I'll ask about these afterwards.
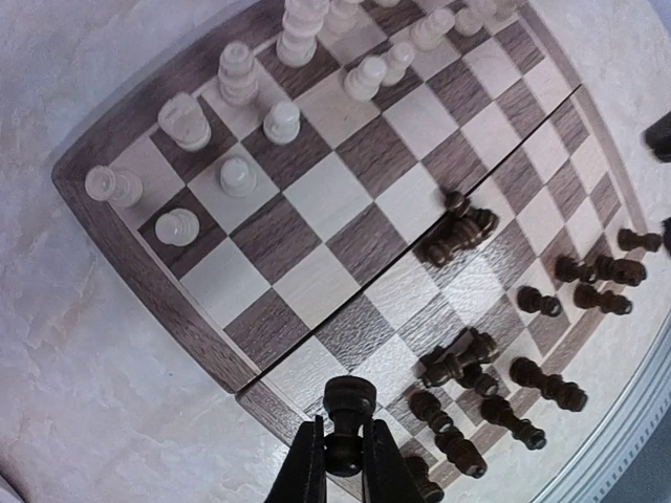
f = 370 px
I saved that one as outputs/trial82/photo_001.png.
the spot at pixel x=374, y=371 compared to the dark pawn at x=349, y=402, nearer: The dark pawn at x=349, y=402.
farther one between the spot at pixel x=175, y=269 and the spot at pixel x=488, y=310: The spot at pixel x=488, y=310.
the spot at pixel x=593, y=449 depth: 27 cm.
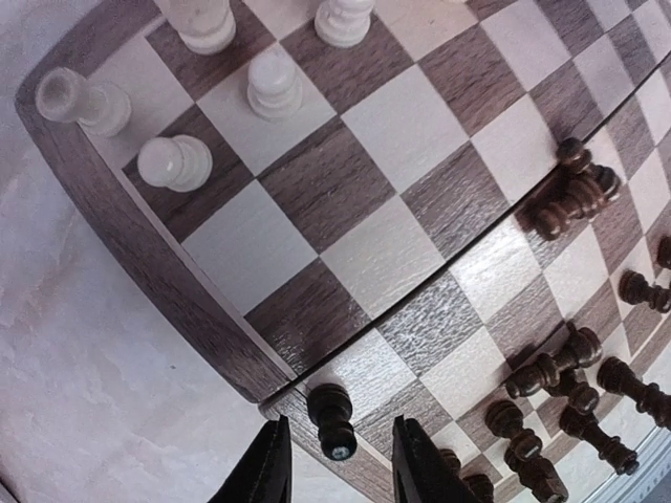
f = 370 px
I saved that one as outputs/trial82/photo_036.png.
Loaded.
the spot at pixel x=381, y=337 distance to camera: 12 cm.
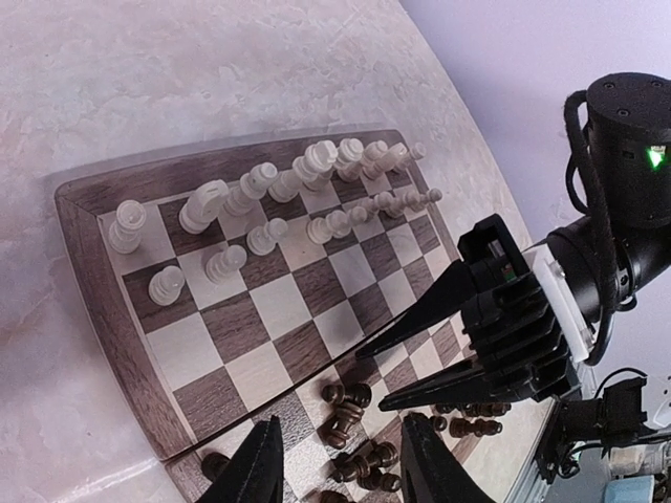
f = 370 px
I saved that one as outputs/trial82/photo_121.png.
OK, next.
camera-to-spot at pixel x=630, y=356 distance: 54 cm.
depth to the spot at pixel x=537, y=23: 45 cm.
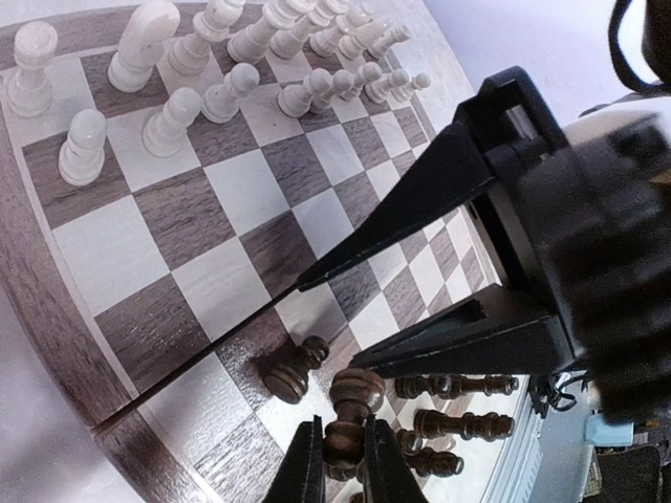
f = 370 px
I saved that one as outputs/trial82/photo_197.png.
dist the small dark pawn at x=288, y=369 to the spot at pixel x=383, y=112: 18 cm.
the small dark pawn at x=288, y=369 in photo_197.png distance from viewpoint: 13 cm.
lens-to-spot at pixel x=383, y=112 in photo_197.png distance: 23 cm.
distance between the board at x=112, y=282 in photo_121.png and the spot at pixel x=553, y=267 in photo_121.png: 18 cm.
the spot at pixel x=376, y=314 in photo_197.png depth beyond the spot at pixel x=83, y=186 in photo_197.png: 8 cm.
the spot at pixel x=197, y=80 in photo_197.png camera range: 14 cm.
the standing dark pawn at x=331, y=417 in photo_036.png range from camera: 11 cm.
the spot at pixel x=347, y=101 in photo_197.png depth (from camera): 21 cm.
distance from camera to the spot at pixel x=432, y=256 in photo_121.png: 30 cm.
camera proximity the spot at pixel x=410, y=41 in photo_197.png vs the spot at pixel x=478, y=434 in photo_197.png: The spot at pixel x=478, y=434 in photo_197.png.
